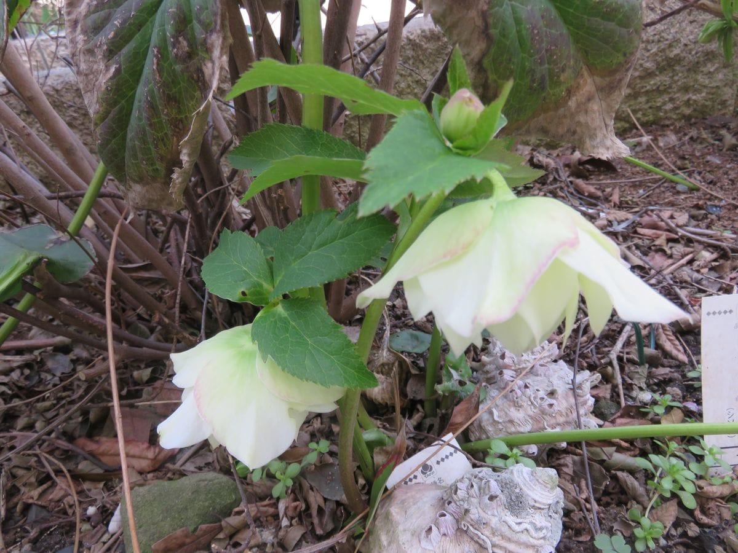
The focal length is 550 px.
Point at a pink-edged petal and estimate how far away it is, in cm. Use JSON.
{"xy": [435, 246], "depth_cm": 11.8}
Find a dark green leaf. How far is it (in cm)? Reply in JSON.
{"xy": [321, 85], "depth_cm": 12.6}
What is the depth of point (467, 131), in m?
0.122
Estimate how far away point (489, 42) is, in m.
0.154
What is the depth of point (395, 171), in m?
0.105
